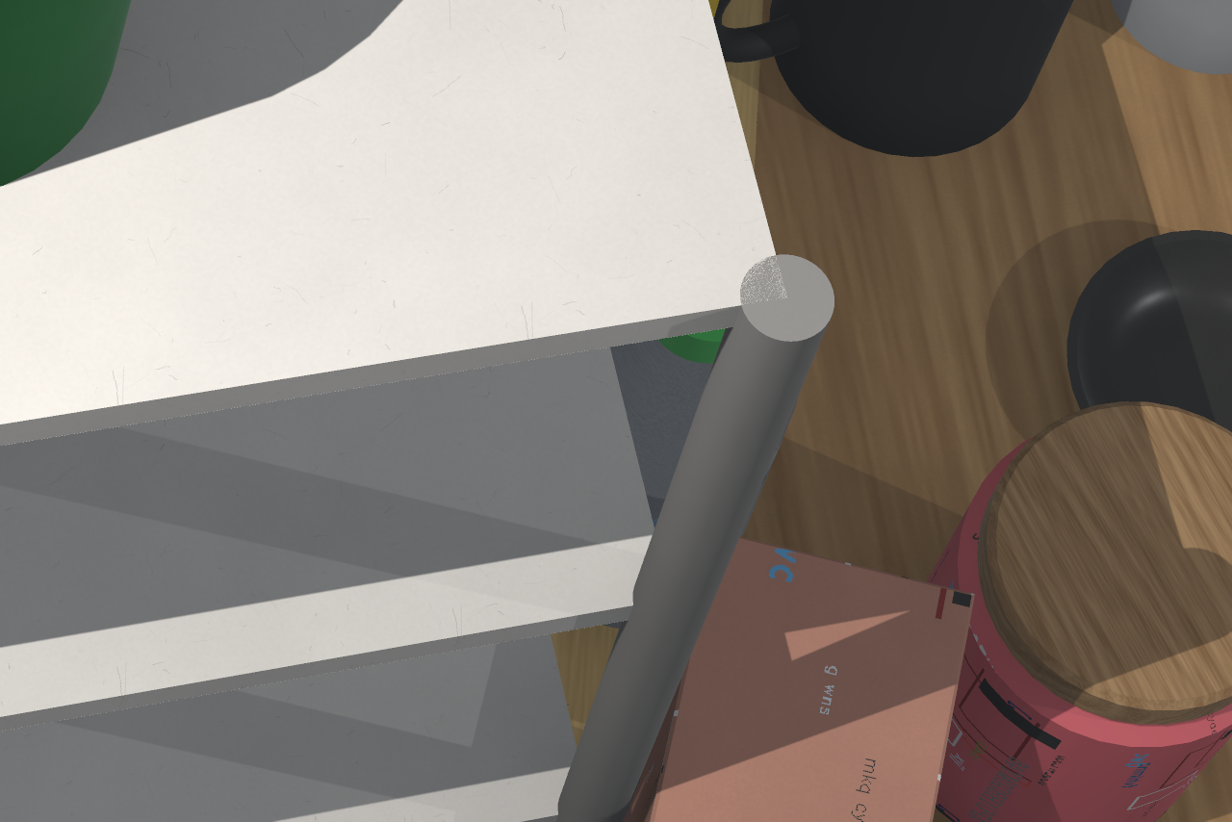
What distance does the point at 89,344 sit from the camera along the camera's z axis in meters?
0.57

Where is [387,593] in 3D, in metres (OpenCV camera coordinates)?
(-0.044, 0.035, 0.714)

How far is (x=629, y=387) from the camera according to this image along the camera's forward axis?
910mm

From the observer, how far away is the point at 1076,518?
91.8 cm

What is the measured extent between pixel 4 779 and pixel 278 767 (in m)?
0.06

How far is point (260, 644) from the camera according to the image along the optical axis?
0.71 m

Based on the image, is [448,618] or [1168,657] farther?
[1168,657]

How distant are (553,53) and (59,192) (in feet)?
0.27

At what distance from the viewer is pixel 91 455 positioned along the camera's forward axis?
2.354 ft

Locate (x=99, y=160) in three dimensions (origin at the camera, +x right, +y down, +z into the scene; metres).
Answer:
(-0.082, -0.040, 0.587)

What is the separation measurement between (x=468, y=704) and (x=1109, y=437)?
184mm

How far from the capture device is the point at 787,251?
107.6cm

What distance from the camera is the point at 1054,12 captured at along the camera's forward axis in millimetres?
1034

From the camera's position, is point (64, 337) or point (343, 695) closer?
point (64, 337)

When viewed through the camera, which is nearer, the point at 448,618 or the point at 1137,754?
the point at 448,618

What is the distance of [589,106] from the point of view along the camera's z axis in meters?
0.60

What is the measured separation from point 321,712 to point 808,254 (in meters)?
0.28

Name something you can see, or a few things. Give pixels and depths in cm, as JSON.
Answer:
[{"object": "jar", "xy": [1093, 620], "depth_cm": 90.8}]
